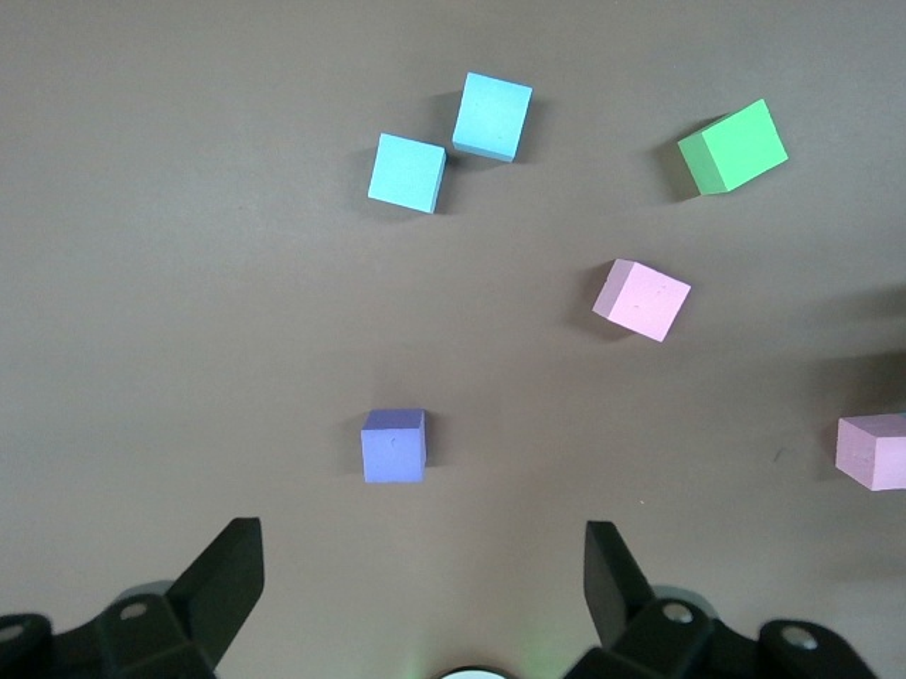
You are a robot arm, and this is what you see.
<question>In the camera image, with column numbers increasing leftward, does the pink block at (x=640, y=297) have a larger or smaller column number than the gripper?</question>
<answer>Smaller.</answer>
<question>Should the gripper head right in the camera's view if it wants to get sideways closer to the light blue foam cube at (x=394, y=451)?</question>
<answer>No.</answer>
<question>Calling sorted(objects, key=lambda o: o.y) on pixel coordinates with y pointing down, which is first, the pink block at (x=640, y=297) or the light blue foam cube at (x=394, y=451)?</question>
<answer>The pink block.</answer>
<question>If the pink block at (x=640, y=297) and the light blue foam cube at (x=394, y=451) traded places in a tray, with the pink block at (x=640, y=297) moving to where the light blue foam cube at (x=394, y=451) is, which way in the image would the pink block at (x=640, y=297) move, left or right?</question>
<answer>Left.</answer>
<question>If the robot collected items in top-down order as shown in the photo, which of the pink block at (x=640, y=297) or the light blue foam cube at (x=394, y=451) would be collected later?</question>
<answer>The light blue foam cube.</answer>
